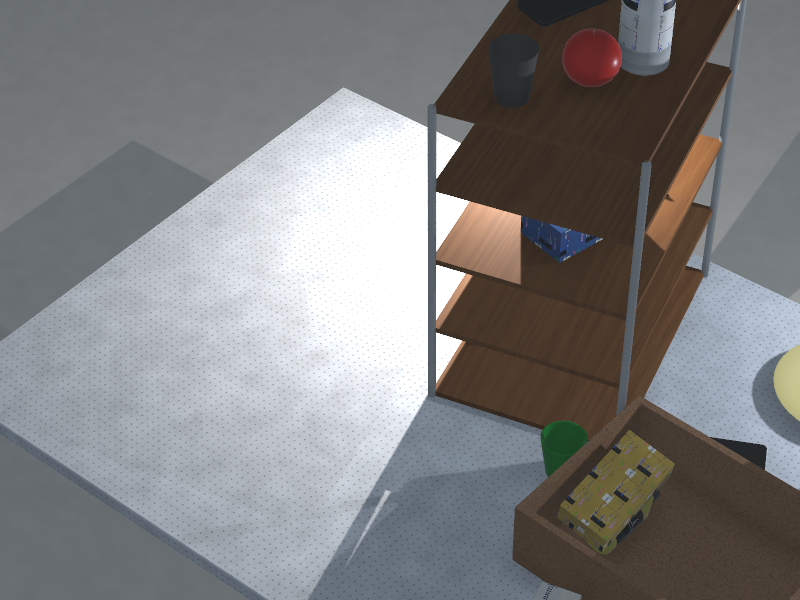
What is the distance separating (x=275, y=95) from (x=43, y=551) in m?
1.633

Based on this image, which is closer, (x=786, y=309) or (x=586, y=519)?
(x=586, y=519)

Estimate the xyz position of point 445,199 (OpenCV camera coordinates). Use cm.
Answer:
(8.3, -18.4, 332.6)

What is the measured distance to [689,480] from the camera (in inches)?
110.15

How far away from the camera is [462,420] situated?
2.922 metres

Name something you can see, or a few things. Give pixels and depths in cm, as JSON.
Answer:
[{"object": "box", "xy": [615, 491], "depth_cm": 267.6}]

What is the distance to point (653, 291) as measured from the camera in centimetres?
291.4

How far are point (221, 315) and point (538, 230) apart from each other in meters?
0.636

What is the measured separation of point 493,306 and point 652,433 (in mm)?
323

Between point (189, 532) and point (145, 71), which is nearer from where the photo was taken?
point (189, 532)

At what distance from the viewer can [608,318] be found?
2869 mm

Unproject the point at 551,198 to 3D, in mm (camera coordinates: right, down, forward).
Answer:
(220, -147, 2639)

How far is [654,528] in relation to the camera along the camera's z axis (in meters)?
2.751

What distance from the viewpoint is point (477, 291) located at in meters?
2.918

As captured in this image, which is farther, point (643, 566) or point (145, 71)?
point (145, 71)

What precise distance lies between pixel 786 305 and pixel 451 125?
1.882 m

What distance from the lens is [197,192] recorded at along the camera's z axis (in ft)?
15.296

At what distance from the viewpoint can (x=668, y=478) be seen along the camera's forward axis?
2824 mm
